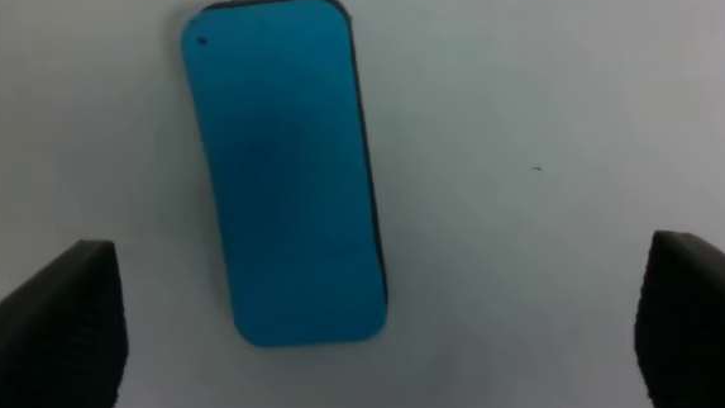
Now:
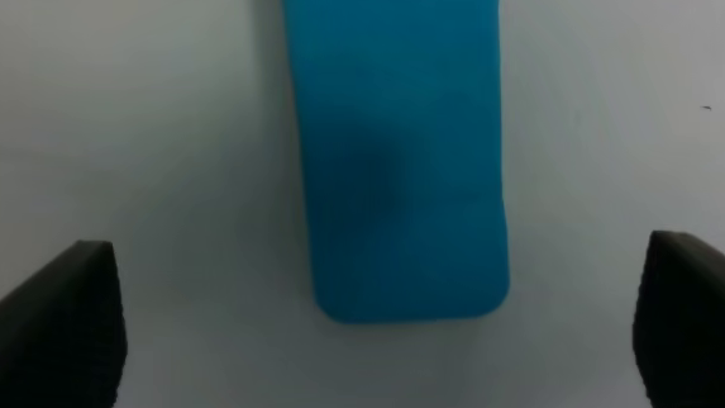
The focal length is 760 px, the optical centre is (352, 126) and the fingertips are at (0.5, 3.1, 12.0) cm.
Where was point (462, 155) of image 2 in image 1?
[341, 216]
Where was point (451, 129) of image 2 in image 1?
[331, 197]
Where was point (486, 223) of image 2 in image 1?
[362, 269]
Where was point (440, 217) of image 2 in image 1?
[327, 264]
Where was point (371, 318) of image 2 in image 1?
[279, 341]
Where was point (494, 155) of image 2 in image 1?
[365, 216]
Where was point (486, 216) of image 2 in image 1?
[362, 263]
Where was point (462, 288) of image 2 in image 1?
[347, 319]
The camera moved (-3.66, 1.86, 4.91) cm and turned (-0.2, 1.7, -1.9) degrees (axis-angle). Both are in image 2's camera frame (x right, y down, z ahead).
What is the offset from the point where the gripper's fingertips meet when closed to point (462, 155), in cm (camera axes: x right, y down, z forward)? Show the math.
Same point in image 1: (341, 216)
Lens distortion: small
Without the rotation = (341, 216) rotated by (0.2, -1.7, 1.9) degrees = (316, 213)
Parallax in x = 316 - 462 = -146 px
Pixels from centre = 316 - 352 = -36 px
Depth = (focal length · move right - pixels from centre · move ahead) / parallax = (760 · (-3.66) - (-36) · 4.91) / (-146) = (-2781.6 - (-176.76)) / (-146) = -2604.84 / (-146) = 17.8 cm
Right of the camera = (x - centre x) · depth / focal length = (462 - 352) · 17.8 / 760 = 2.6 cm
Down from the camera = (y - centre y) · depth / focal length = (155 - 126) · 17.8 / 760 = 0.7 cm
Offset = (right, down, depth) - fingertips = (2.6, 0.7, 17.8) - (0.5, 3.1, 12.0) = (2.1, -2.4, 5.8) cm
Would closing now pinch that exact spot? no
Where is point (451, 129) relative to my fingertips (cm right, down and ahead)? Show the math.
Same point in image 1: (331, 197)
Lens distortion: small
Without the rotation = (331, 197) rotated by (0.2, -1.7, 1.9) degrees = (306, 193)
Parallax in x = 306 - 451 = -145 px
Pixels from centre = 306 - 352 = -46 px
Depth = (focal length · move right - pixels from centre · move ahead) / parallax = (760 · (-3.66) - (-46) · 4.91) / (-145) = (-2781.6 - (-225.86)) / (-145) = -2555.74 / (-145) = 17.6 cm
Right of the camera = (x - centre x) · depth / focal length = (451 - 352) · 17.6 / 760 = 2.3 cm
Down from the camera = (y - centre y) · depth / focal length = (129 - 126) · 17.6 / 760 = 0.1 cm
Offset = (right, down, depth) - fingertips = (2.3, 0.1, 17.6) - (0.5, 3.1, 12.0) = (1.8, -3.0, 5.6) cm
Would closing now pinch that exact spot? no
